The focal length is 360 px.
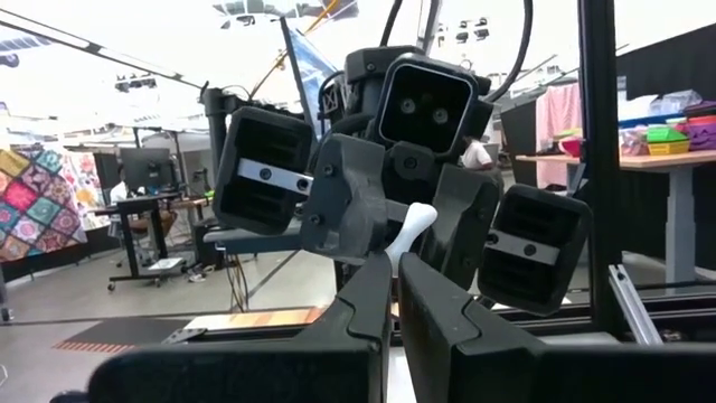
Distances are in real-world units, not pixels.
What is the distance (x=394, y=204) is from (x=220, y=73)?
4934 millimetres

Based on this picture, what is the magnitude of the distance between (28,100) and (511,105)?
6.324 m

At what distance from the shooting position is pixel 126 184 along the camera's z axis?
12.146 ft

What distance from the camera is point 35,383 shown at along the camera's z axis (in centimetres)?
218.2

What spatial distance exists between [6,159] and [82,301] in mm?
2435

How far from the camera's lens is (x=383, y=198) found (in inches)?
5.40

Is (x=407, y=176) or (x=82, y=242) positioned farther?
(x=82, y=242)

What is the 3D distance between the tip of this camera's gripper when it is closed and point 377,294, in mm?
35

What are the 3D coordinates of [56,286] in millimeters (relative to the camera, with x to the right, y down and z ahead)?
(-3531, 940, 4150)

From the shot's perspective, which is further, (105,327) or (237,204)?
(105,327)

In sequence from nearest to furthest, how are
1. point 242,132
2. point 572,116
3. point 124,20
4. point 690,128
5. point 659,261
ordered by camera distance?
1. point 242,132
2. point 690,128
3. point 659,261
4. point 124,20
5. point 572,116

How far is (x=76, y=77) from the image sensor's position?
4715 millimetres

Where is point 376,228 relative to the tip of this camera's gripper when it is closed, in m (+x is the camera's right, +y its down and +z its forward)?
(-0.005, -0.012, 0.003)

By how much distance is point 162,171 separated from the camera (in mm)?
3974

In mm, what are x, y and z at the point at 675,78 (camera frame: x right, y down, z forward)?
(2108, -845, 2408)

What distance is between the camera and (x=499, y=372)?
0.146ft

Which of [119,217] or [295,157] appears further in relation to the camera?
[119,217]

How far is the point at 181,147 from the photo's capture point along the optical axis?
5.123 m

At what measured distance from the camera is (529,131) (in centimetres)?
447.8

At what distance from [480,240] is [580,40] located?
1.582ft

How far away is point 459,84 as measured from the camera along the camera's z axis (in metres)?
0.191

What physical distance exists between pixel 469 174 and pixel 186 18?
426.8 cm

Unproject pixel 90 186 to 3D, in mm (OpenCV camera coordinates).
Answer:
(-4028, -274, 5324)

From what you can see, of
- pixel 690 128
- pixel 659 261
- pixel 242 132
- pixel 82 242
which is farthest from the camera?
pixel 82 242

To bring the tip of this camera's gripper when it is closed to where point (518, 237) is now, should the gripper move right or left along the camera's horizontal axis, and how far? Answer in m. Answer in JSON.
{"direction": "right", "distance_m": 0.070}

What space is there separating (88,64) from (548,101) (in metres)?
5.636

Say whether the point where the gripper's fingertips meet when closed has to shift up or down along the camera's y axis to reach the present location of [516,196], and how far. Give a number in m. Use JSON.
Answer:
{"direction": "up", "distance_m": 0.023}
